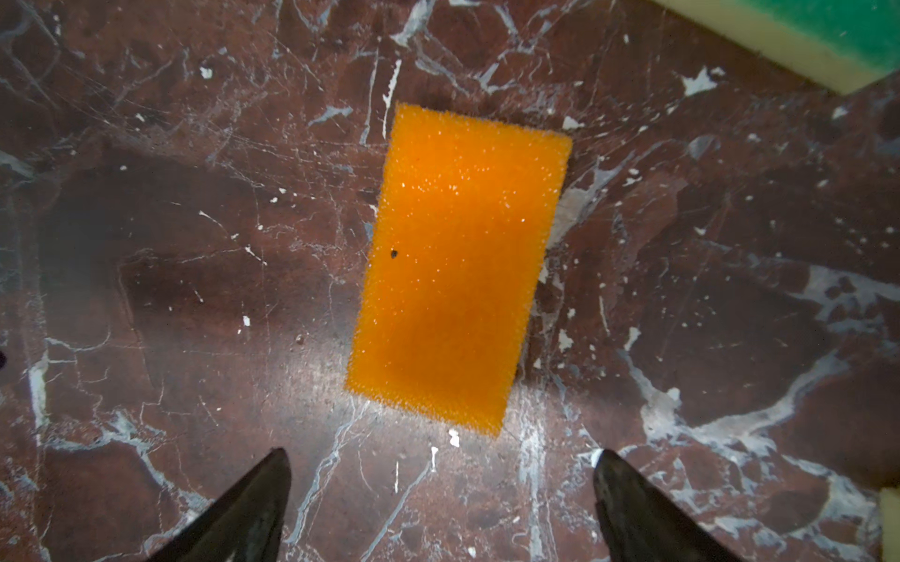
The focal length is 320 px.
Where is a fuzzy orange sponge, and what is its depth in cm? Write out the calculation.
Position in the image: (473, 174)
Opposite edges: (370, 252), (535, 286)
Apparent size = sqrt((535 - 370)^2 + (286 - 252)^2) = 168 px
Physical size ≈ 6.6 cm
Depth = focal length * physical size / apparent size = 320 * 6.6 / 168 = 12.6 cm
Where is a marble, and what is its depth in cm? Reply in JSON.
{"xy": [195, 137], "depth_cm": 15.6}
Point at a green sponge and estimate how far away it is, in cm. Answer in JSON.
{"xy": [773, 26], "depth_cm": 11.1}
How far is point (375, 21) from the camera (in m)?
0.141
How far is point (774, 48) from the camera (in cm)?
11.8
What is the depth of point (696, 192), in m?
0.130
